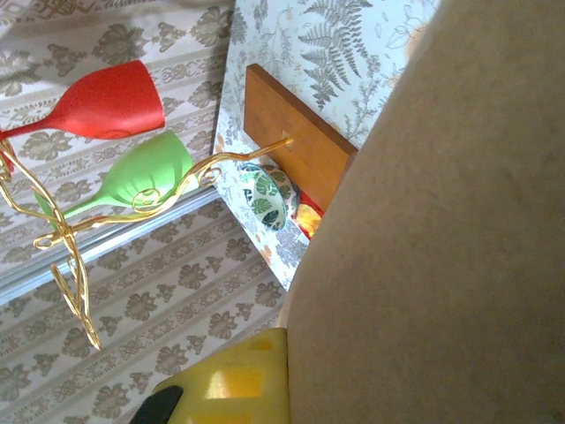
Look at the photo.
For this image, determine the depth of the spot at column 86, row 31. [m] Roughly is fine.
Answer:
Approximately 0.40 m
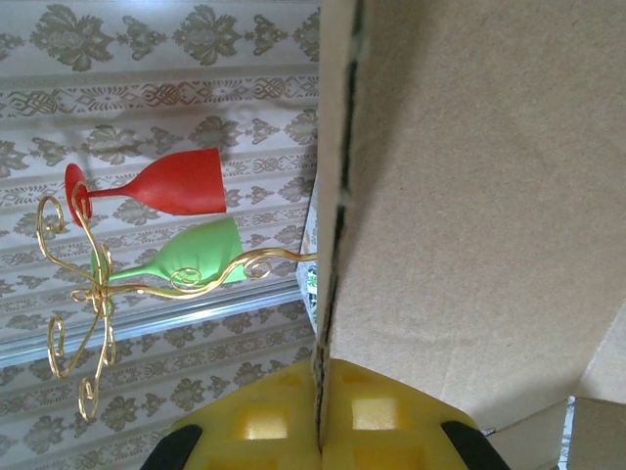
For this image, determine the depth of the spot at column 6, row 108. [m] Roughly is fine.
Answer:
Approximately 0.42 m
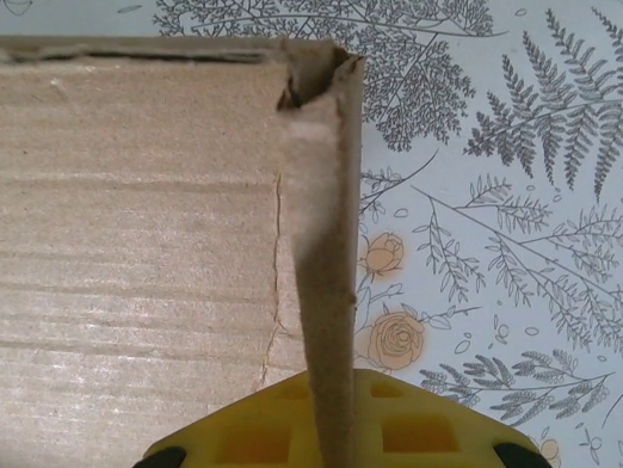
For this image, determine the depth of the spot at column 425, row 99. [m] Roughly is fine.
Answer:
Approximately 0.21 m
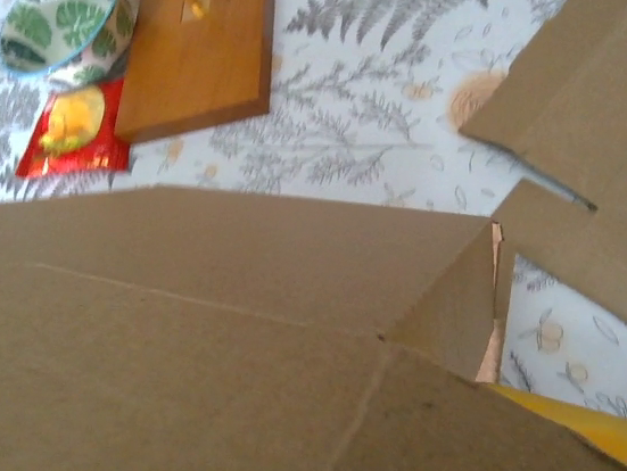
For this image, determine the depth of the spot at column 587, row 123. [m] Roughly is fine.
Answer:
Approximately 0.22 m
